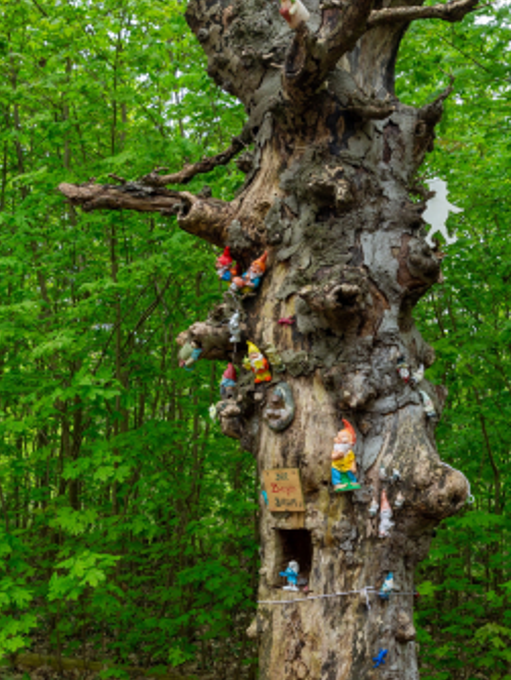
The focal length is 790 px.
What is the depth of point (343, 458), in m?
4.156
